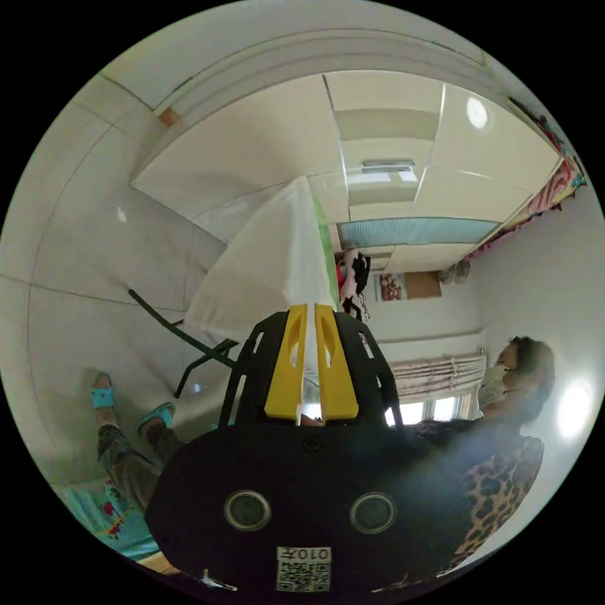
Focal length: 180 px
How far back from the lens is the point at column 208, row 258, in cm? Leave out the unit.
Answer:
124.6
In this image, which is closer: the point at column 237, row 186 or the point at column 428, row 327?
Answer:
point at column 237, row 186
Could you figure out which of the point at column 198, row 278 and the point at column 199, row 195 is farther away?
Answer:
point at column 198, row 278
